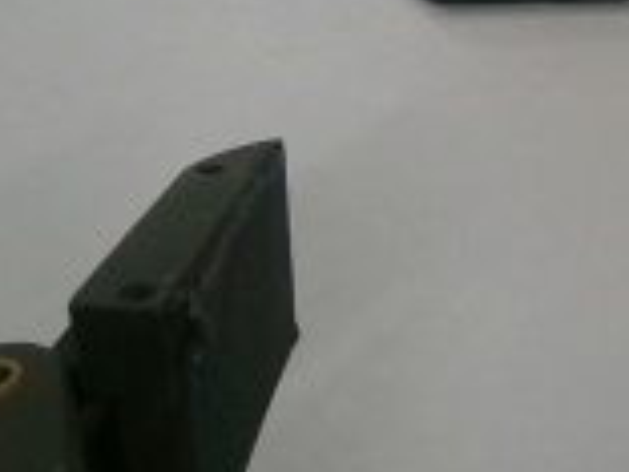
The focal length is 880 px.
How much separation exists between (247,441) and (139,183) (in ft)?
0.306

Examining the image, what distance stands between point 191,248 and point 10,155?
0.102m

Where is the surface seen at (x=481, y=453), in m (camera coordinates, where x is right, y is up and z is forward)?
(0.033, -0.042, 0.168)

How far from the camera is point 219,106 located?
0.189m

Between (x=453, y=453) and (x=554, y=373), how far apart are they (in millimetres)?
29

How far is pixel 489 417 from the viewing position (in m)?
0.172

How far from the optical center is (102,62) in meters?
0.187

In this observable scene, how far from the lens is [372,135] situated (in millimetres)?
195

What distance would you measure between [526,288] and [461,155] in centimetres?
3.4

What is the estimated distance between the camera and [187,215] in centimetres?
9.0

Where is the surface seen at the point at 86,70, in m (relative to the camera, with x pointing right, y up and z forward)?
(-0.045, 0.034, 0.185)

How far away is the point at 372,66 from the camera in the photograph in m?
0.203

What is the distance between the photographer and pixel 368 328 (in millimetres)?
174

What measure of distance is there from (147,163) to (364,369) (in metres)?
0.059

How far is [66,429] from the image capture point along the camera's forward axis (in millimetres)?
70

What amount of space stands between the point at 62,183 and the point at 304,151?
0.157 feet

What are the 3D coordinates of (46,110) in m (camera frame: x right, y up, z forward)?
(-0.051, 0.024, 0.179)

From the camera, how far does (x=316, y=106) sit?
0.194 meters
